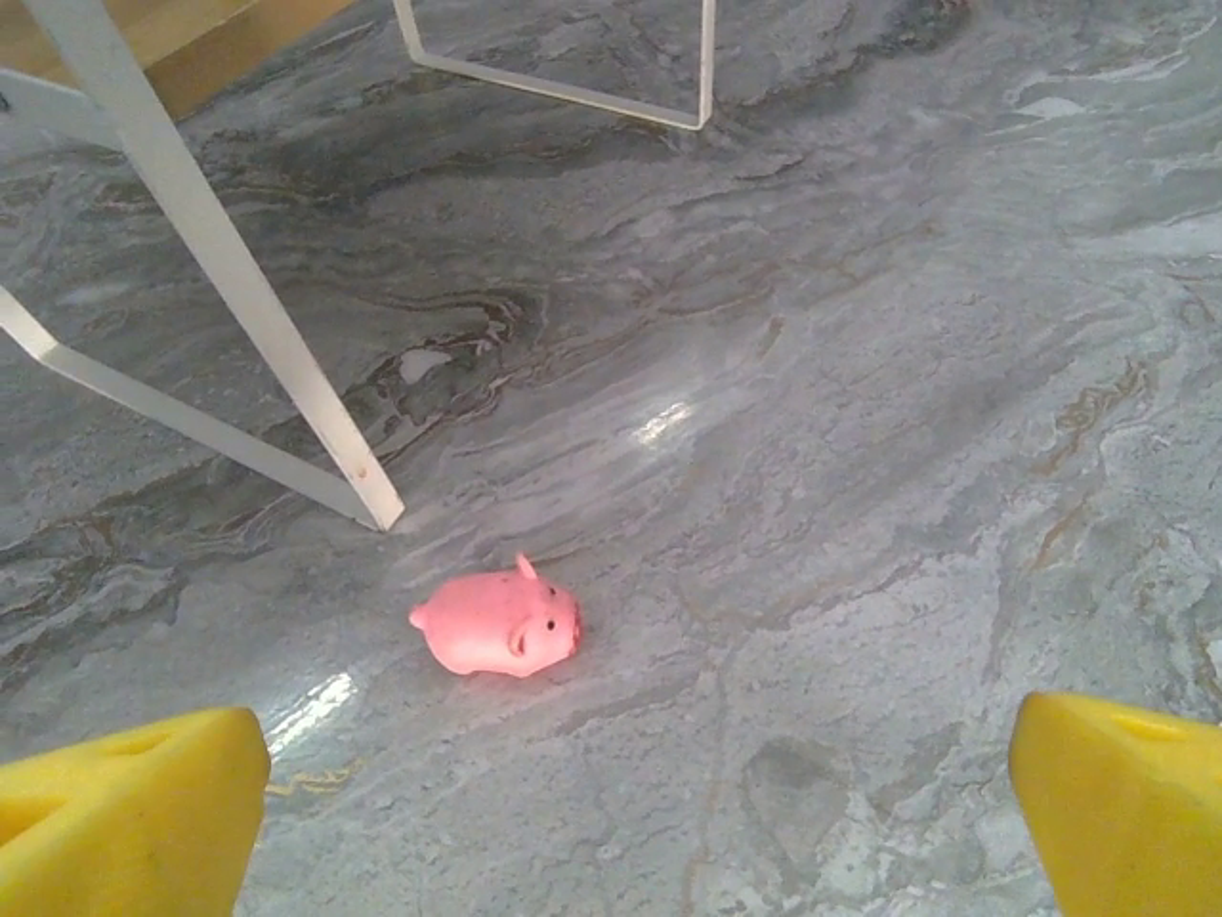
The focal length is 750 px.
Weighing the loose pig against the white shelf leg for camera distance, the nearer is the white shelf leg.
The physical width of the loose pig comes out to 2 in.
